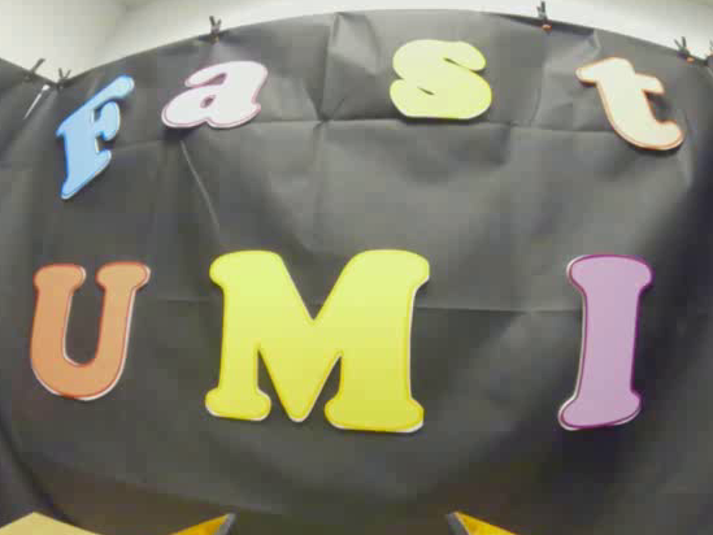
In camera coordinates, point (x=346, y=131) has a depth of 744 millimeters.
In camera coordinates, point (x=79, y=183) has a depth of 780 millimeters.
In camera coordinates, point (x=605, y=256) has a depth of 611 millimeters.
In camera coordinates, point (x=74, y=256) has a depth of 712 millimeters.
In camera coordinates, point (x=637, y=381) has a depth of 547 millimeters.
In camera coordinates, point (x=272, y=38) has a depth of 859 millimeters.
